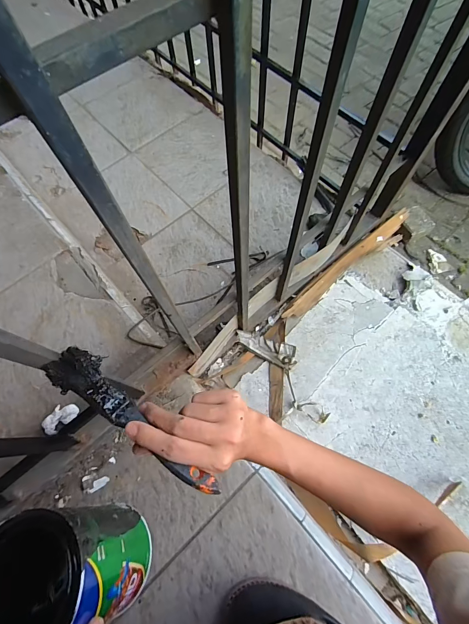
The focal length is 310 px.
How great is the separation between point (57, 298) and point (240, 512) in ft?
1.714

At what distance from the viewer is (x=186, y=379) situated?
57.7 cm

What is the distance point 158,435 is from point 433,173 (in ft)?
4.179

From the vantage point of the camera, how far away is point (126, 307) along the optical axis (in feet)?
2.080

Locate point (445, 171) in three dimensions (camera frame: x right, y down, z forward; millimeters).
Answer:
(696, -465, 993)

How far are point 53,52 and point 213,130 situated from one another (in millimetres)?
949

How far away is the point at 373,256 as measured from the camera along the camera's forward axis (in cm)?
77.7

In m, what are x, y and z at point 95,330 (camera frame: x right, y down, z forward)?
(-0.269, 0.036, 0.606)

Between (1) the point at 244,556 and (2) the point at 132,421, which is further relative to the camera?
(1) the point at 244,556

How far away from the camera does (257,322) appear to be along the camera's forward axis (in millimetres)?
704

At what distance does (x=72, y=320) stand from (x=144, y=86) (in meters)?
0.904

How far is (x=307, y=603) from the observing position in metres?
0.427

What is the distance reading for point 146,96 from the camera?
1039 millimetres

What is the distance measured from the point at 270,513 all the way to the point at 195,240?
63.3cm

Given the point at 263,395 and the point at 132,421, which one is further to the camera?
the point at 263,395

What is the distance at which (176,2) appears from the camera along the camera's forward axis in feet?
0.503

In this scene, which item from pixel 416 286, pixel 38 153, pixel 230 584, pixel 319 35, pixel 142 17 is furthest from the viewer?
pixel 319 35

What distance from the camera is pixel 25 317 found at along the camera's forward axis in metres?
0.623

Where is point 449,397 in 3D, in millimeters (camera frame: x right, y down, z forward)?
(441, 174, 623)

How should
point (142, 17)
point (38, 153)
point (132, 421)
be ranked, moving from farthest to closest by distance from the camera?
point (38, 153)
point (132, 421)
point (142, 17)

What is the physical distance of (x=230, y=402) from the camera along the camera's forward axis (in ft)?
0.923

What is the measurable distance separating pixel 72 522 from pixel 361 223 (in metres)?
0.793

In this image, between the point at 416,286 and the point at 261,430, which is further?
the point at 416,286
